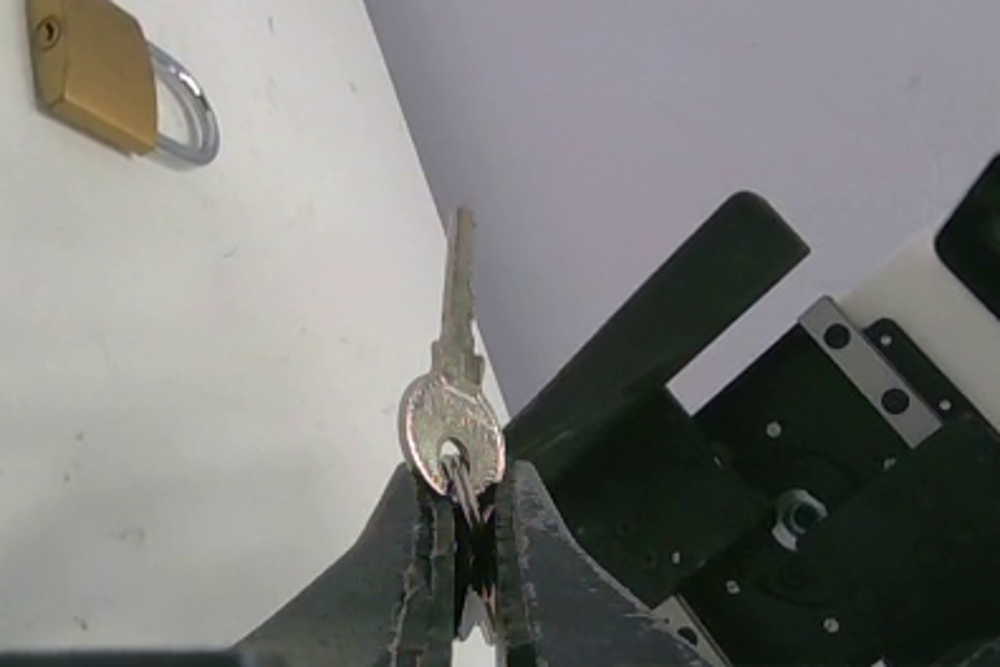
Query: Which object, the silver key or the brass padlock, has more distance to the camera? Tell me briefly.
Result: the brass padlock
